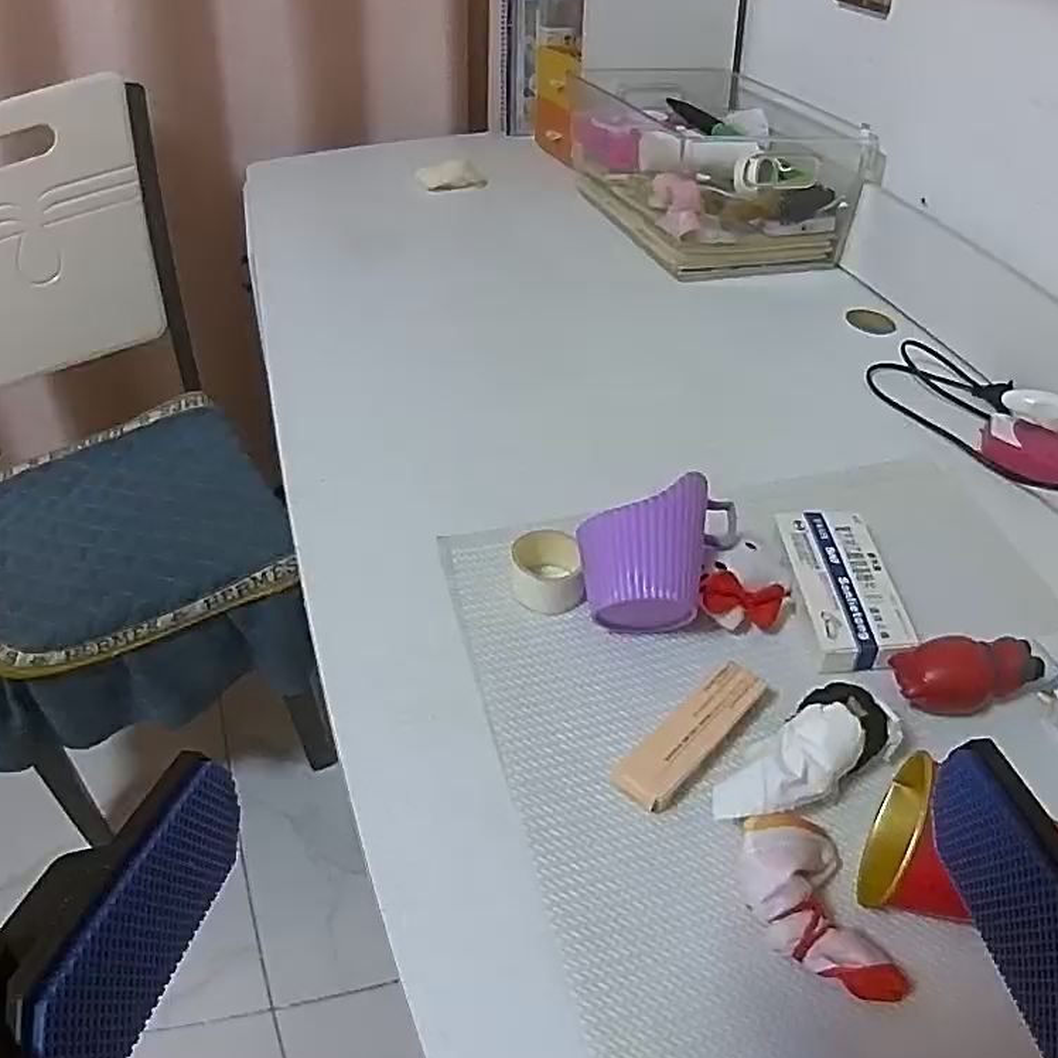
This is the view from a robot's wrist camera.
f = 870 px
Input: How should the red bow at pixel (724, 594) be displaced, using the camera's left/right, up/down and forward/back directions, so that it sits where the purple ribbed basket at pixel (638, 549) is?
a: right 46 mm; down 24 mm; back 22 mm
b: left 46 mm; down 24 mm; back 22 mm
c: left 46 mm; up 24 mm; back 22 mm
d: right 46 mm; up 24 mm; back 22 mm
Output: c
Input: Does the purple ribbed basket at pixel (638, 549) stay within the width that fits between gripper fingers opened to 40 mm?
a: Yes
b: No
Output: b
